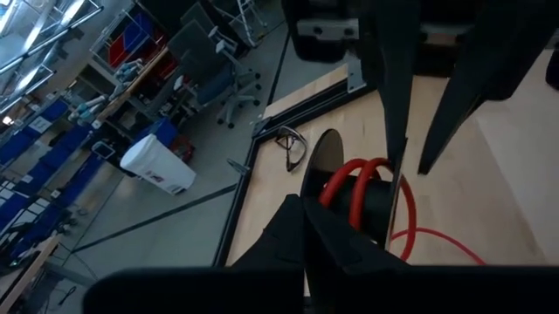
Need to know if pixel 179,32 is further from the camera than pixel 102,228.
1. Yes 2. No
2. No
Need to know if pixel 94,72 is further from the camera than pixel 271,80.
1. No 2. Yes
2. Yes
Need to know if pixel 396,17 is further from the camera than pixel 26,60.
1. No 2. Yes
1. No
